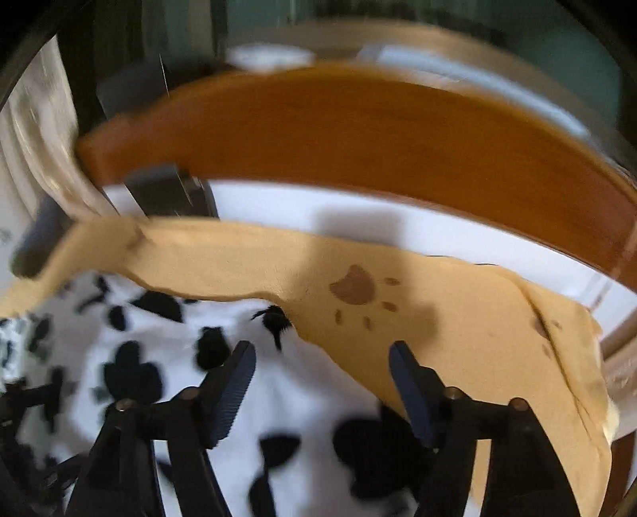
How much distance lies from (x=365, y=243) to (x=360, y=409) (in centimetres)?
16.1

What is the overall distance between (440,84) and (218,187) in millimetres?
259

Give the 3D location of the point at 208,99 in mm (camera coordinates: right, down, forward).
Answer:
(-110, -176, 174)

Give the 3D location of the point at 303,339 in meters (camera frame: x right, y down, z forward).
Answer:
(-0.013, 0.045, 0.184)

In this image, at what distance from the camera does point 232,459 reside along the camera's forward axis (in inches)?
4.54

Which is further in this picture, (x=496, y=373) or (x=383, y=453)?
(x=496, y=373)

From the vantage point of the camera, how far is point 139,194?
267 mm

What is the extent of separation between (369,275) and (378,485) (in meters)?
0.17

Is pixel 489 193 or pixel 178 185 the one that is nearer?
pixel 489 193

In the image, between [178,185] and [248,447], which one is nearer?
[248,447]

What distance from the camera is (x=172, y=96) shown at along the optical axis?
0.17 meters

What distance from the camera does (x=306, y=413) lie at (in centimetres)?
13.8

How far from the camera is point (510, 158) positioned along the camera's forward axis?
0.461 ft

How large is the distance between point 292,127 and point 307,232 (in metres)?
0.11

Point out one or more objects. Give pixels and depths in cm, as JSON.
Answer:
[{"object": "tan cloth", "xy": [398, 286], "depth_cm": 21.2}, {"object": "fleece", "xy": [139, 350], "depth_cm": 15.7}]

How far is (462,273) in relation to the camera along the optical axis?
0.22m

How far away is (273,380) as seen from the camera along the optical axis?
0.15m

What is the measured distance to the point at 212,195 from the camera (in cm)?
27.8
